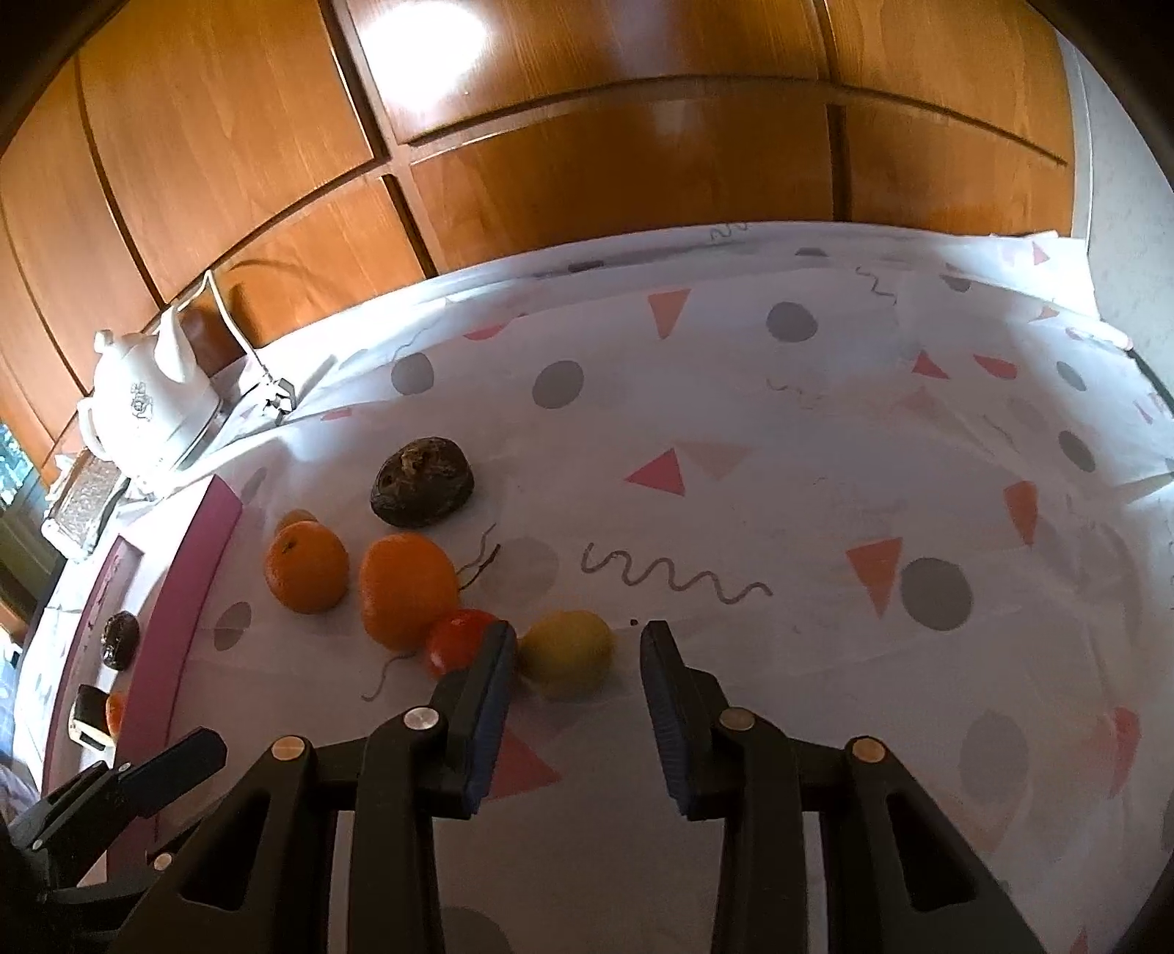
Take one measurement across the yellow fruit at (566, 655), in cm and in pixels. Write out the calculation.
Real size ~ 2.5 cm
Endpoints: (565, 610), (568, 695)
Size in the image = sqrt((568 - 565)**2 + (695 - 610)**2) = 85 px
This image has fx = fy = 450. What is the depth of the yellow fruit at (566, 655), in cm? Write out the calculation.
Depth = focal length * real size / size in the image = 450 * 2.5 / 85 = 13.2 cm
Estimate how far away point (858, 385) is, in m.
0.192
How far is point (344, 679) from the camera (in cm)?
14.8
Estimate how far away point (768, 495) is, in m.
0.165
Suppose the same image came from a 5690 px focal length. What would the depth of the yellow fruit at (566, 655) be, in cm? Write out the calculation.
Depth = focal length * real size / size in the image = 5690 * 2.5 / 85 = 167.4 cm
